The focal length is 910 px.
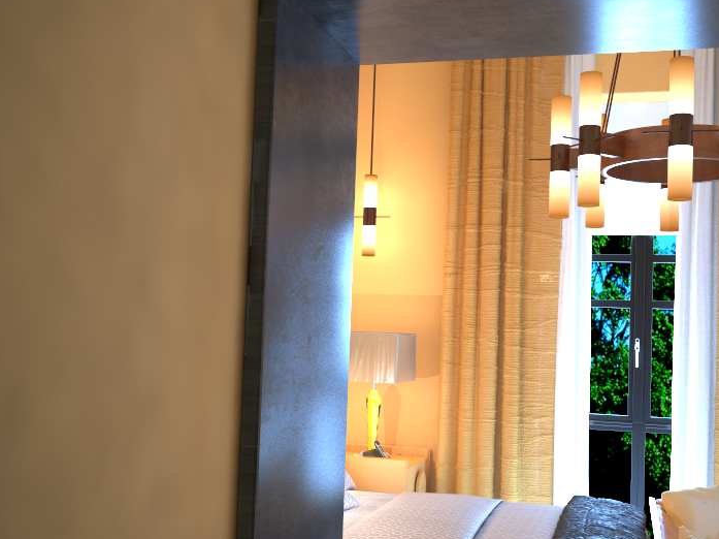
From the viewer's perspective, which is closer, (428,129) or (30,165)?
(30,165)

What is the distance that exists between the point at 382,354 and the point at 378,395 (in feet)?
1.15

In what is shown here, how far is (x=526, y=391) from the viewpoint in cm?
569

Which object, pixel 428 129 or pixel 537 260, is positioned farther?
pixel 428 129

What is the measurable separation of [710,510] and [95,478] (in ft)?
12.8

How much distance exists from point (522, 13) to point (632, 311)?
426 cm

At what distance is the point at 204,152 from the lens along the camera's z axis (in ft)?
5.39

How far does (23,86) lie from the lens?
1159mm

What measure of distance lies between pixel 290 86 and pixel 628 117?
4537mm

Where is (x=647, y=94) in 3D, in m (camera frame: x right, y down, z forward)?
(1.83, -1.11, 5.81)

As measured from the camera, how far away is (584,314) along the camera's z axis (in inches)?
223

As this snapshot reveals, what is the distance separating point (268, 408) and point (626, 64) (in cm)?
468

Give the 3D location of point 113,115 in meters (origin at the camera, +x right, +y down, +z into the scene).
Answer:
(-0.36, -0.23, 1.36)

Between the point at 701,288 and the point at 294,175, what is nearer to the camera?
the point at 294,175

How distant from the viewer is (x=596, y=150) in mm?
3605

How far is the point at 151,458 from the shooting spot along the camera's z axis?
57.9 inches

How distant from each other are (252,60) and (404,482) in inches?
152

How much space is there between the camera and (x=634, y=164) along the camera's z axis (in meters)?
4.14

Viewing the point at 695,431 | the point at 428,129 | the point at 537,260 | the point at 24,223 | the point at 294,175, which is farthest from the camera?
the point at 428,129

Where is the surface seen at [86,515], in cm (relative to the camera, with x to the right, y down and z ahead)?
(-39, 35, 130)

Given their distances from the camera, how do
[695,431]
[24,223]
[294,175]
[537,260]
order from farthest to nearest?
1. [537,260]
2. [695,431]
3. [294,175]
4. [24,223]

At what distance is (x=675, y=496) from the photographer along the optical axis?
452 cm

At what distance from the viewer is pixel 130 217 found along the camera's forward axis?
141 centimetres
